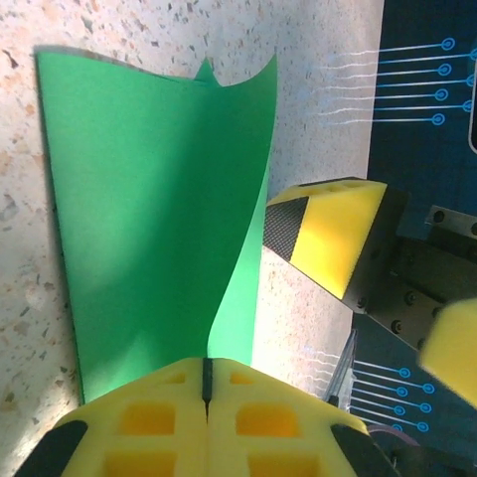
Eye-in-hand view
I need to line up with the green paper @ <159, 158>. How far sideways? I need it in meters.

0.014 m left

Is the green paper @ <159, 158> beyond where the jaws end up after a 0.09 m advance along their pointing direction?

No

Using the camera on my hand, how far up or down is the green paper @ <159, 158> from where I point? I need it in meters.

0.044 m up

